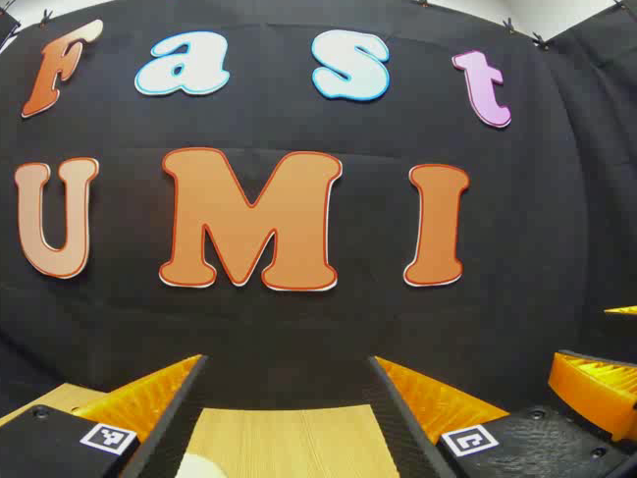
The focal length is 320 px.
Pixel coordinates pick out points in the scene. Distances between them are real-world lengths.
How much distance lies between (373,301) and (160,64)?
34.30 inches

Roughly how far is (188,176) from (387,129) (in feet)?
1.586

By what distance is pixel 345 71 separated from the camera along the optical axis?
2.244ft

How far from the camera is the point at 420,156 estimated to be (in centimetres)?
72.1

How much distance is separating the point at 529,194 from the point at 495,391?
68.4 centimetres

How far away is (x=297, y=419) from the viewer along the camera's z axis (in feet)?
2.260

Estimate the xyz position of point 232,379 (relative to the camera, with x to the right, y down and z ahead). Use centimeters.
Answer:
(-21.1, 40.9, 70.6)

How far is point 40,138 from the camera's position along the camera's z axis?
1.875 feet

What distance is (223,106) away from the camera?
647mm

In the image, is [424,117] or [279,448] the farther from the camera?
[424,117]

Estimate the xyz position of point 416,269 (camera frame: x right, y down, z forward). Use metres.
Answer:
(0.238, 0.084, 0.731)

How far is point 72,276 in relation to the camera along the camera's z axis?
608 millimetres

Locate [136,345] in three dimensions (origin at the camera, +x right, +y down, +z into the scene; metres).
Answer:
(-0.450, 0.315, 0.656)

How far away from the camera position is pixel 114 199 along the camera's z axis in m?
0.621

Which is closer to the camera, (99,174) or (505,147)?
(99,174)

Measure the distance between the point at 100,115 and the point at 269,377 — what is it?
879 mm

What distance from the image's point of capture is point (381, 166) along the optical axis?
2.333 feet

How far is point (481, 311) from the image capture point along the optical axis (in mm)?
747

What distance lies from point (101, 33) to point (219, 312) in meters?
0.992

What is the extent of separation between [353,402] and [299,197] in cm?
63.9
